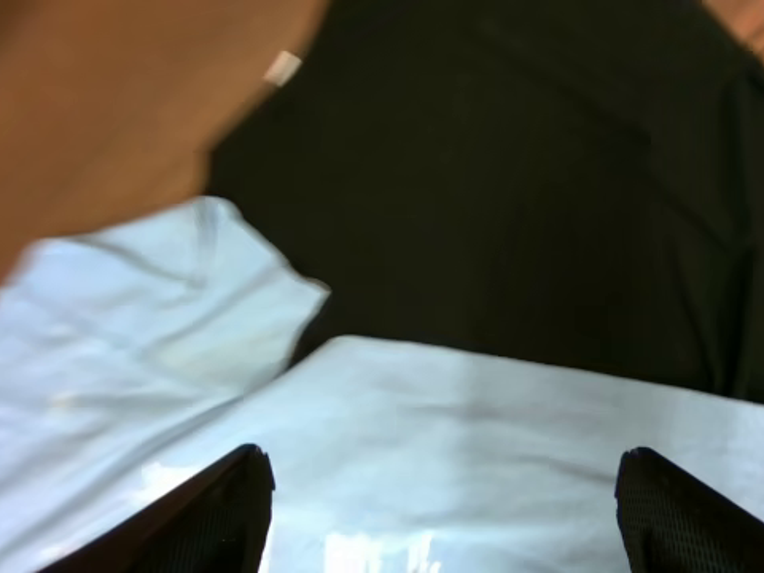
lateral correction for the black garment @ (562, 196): right
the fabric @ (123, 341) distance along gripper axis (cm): 25.0
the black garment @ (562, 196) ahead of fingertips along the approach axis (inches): 10.6
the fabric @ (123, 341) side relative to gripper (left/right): left
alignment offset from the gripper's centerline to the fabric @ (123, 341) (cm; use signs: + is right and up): (-23.5, -12.2)
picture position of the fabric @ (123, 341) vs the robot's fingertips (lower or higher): higher
